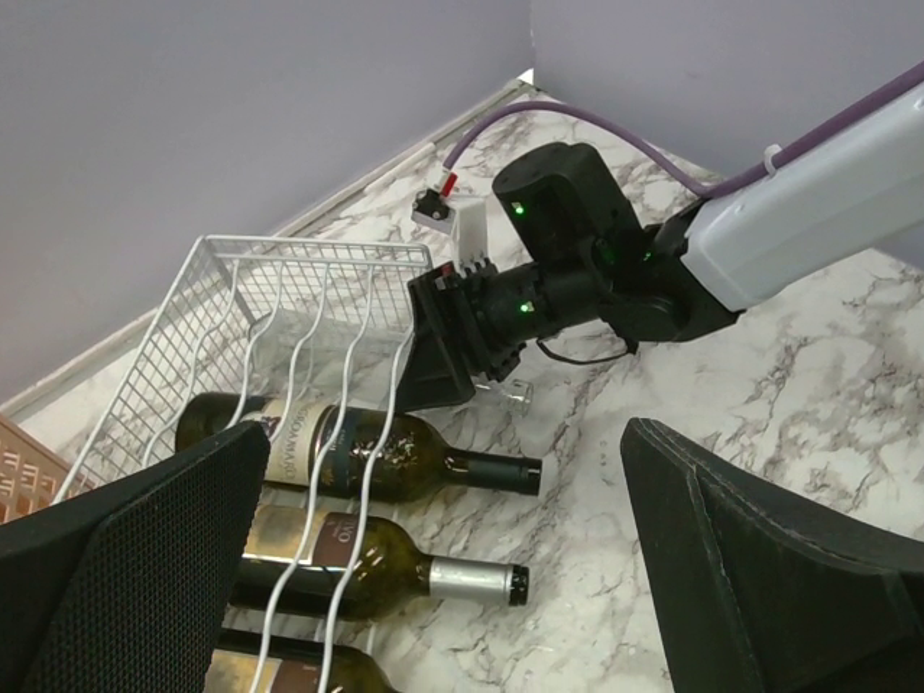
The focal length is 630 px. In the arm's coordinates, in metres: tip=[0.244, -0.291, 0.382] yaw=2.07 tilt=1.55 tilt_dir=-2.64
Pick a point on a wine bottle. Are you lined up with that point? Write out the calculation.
Wine bottle: at (295, 656)
Going straight down, the gripper lands: below the image
Offset right in the image ≈ -0.127 m
Offset up in the image ≈ 0.019 m
Image right, in the arm's axes = (cos(yaw), sin(yaw)) = (cos(2.07), sin(2.07)) = (-0.479, 0.878)
Image up, in the arm's axes = (-sin(yaw), cos(yaw)) = (-0.878, -0.479)
Move = offset right * image right + offset up * image up = -0.127 * (-0.479, 0.878) + 0.019 * (-0.878, -0.479) = (0.044, -0.121) m
New position = tip + move = (0.244, -0.291) + (0.044, -0.121) = (0.288, -0.412) m
Length of the move = sqrt(0.044^2 + (-0.121)^2) = 0.129 m
Lined up (within 0.02 m)? 0.129 >= 0.02, so no
